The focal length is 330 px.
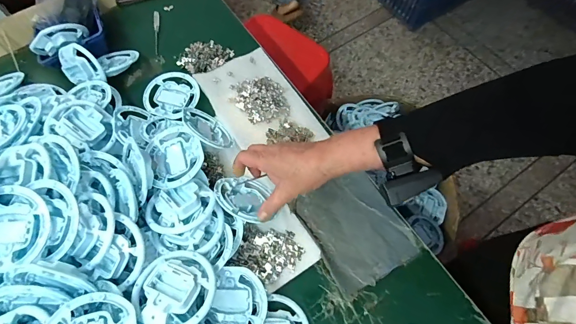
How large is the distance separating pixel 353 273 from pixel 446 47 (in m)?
1.665

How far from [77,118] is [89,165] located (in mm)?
87

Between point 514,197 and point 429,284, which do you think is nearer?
point 429,284

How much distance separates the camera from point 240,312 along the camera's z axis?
1.547 feet

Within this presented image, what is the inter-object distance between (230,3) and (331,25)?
0.645m

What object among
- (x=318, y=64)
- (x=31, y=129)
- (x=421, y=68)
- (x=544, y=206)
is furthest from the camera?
(x=421, y=68)

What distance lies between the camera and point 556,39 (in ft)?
5.742

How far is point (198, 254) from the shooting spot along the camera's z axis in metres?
0.453

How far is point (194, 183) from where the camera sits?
49.5 centimetres

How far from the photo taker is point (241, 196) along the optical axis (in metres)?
0.538

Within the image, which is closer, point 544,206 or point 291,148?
point 291,148

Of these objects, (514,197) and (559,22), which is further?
(559,22)

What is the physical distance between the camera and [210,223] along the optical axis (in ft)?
1.623

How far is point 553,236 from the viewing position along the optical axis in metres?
0.456

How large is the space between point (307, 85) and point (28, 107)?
0.687m

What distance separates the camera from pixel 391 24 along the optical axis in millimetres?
1861

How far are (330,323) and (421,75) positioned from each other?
150.3 cm

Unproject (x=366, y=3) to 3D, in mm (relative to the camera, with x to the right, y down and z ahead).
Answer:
(452, -926, 1937)

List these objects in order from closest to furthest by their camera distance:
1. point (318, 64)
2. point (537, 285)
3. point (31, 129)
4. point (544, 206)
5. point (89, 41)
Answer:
point (537, 285) → point (31, 129) → point (89, 41) → point (318, 64) → point (544, 206)

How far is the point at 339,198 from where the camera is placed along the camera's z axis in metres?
0.579

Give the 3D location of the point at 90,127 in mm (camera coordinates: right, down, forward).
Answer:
(-322, -57, 515)

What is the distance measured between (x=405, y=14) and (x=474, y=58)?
41.3cm

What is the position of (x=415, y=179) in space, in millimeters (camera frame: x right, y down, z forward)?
(152, 20, 418)
